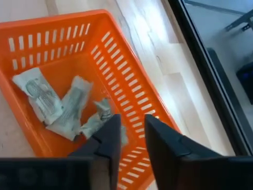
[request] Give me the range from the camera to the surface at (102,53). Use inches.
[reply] Approx. 7.4 in
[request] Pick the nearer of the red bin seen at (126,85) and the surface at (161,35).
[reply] The red bin seen at (126,85)
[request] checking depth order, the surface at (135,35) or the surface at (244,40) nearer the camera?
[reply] The surface at (135,35)
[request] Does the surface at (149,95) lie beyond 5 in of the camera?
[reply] Yes
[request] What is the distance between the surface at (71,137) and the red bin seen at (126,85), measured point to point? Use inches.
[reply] Approx. 3.0 in
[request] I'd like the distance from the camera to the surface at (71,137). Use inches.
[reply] Approx. 6.2 in
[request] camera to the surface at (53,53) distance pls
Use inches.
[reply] Approx. 6.5 in
